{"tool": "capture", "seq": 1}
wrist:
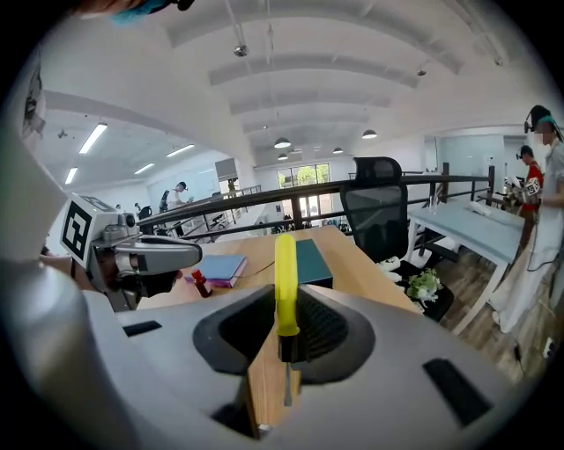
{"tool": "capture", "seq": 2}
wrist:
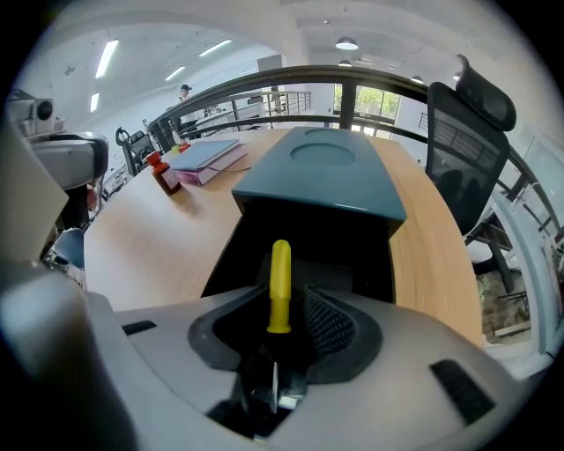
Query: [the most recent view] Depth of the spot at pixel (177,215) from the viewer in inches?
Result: 8.2 inches
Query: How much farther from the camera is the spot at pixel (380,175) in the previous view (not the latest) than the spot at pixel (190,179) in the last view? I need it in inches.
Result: 15.4 inches
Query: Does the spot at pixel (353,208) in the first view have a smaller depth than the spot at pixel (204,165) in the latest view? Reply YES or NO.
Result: NO
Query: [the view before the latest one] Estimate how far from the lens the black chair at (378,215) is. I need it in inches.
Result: 26.6 inches
